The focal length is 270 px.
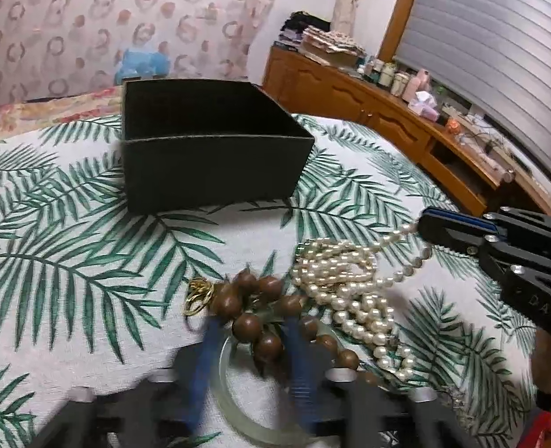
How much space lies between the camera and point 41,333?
0.299 feet

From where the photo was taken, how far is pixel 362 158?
335mm

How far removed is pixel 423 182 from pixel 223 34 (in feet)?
6.470

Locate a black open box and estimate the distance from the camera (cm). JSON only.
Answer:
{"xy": [208, 149], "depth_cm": 15.3}

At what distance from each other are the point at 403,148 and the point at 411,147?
0.054 meters

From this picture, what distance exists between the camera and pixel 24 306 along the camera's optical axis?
96 millimetres

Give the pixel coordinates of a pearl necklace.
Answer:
[346,282]

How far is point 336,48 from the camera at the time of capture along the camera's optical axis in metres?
1.400

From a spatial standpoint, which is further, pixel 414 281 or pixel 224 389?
pixel 414 281

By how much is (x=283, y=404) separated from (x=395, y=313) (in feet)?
0.338

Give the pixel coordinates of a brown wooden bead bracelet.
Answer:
(262, 314)

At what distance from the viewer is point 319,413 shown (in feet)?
0.202

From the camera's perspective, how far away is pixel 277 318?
119 mm

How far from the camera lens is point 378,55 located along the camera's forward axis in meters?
1.565

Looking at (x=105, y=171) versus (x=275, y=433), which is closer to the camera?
(x=275, y=433)

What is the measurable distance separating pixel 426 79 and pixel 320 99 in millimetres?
689

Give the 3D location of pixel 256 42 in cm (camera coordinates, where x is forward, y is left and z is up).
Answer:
(184.7, 11.8, 147.5)

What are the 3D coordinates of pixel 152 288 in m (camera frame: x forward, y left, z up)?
(0.133, 0.066, -0.034)

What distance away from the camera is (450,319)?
0.181 m

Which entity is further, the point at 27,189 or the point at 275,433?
the point at 27,189

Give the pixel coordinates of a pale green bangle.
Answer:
(253,424)

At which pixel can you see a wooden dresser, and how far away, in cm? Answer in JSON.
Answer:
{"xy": [385, 105], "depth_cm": 123.0}
